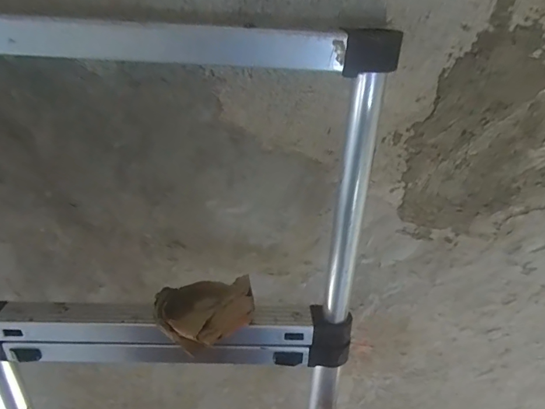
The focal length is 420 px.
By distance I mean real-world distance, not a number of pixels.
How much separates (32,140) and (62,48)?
0.145 metres

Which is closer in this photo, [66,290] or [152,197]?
[152,197]

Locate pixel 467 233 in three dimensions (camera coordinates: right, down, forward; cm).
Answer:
(22.9, 3.7, 51.5)

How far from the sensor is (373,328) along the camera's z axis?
684 millimetres

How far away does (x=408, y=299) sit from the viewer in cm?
62.6

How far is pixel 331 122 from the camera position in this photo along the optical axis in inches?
16.43

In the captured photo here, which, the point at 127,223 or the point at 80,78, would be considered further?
the point at 127,223

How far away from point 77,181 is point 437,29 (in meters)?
0.377

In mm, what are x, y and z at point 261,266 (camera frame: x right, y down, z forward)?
(-16, 87, 574)

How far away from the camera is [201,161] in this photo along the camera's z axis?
0.449 m

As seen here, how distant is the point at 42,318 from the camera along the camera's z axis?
1.429 ft

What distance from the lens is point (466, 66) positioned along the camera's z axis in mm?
377

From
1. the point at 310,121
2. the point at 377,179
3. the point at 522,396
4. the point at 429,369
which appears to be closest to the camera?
the point at 310,121

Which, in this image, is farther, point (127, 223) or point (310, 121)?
point (127, 223)

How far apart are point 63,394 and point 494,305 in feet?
3.024

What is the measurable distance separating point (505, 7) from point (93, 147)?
37.6 cm

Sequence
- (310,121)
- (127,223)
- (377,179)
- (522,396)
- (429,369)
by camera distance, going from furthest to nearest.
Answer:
(522,396)
(429,369)
(127,223)
(377,179)
(310,121)

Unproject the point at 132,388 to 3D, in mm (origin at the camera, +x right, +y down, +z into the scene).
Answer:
(-324, 427, 918)

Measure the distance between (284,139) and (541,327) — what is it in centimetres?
54.1

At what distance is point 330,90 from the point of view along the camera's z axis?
0.397m

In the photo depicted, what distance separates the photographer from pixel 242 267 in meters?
0.578

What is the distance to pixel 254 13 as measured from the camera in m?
0.344

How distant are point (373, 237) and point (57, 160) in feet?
1.219
